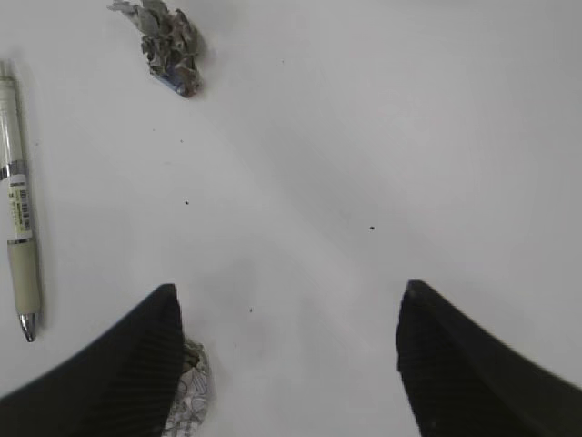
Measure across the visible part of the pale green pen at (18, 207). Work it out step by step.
True span ≈ 14.8 cm
Edges: (3, 60), (32, 340)
Apparent span = √((32 − 3)² + (340 − 60)²) = 281 px
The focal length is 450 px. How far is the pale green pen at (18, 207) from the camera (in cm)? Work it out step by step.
Depth = focal length × true span / apparent span = 450 × 14.8 / 281 = 23.7 cm
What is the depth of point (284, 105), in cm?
24.0
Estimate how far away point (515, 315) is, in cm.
25.0
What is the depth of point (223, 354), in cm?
24.9
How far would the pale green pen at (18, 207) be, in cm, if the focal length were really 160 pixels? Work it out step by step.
Depth = focal length × true span / apparent span = 160 × 14.8 / 281 = 8.4 cm
